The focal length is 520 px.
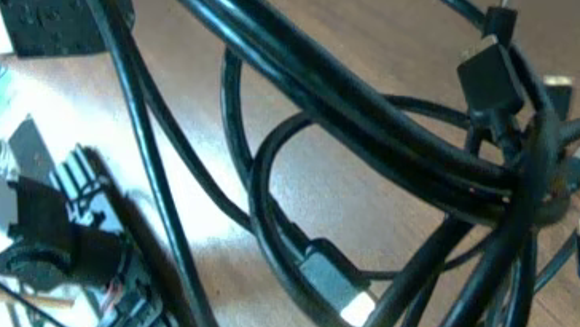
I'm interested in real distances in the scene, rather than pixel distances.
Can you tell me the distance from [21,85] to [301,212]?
24.06 inches

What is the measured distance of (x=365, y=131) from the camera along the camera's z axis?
0.095m

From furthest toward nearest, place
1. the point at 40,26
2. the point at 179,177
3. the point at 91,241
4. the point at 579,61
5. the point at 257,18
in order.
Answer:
1. the point at 179,177
2. the point at 91,241
3. the point at 579,61
4. the point at 40,26
5. the point at 257,18

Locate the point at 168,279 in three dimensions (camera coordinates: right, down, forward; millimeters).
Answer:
(-129, 125, 565)

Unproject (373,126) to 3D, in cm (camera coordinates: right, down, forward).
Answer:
(1.6, -0.7, 9.5)

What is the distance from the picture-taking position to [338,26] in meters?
0.554

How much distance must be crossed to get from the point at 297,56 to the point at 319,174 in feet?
1.361

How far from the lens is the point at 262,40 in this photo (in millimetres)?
91

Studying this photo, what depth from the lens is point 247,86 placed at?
1.963ft

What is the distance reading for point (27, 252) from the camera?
46.6 cm

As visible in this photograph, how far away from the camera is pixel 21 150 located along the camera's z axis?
2.333 meters

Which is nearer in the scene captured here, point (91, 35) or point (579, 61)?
point (91, 35)

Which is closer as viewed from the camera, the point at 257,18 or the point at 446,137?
the point at 257,18

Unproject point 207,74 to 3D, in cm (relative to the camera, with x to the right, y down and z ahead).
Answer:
(-9.7, -10.8, 64.3)

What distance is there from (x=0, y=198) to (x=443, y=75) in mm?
399

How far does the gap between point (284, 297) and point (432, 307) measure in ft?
0.470

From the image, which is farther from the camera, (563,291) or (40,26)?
(563,291)

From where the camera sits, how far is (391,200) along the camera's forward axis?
455mm

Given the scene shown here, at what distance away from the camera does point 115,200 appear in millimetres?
648

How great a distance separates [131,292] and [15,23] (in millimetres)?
328

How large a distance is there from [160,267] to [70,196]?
0.576 feet

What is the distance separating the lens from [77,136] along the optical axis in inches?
29.44

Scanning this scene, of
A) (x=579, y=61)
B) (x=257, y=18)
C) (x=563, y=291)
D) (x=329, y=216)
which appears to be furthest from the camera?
(x=329, y=216)
